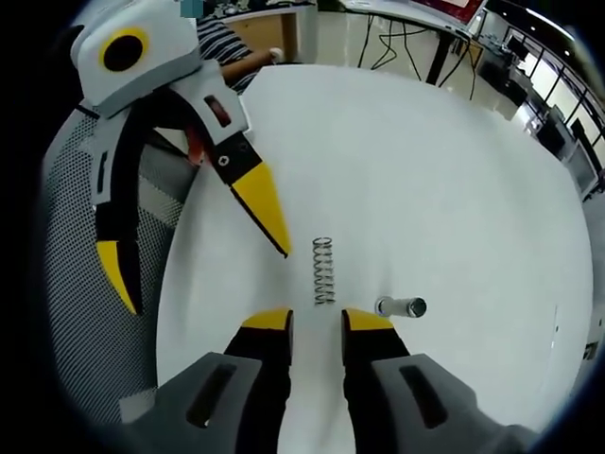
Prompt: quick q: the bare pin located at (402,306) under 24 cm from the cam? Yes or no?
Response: Yes

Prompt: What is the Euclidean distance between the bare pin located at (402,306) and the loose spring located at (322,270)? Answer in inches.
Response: 2.8 in

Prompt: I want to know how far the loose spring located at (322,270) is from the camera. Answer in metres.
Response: 0.154 m

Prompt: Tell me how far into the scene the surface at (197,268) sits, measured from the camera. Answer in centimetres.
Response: 15.9 cm

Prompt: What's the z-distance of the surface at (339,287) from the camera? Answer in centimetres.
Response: 15.1 cm

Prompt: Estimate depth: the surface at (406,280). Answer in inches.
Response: 5.9 in

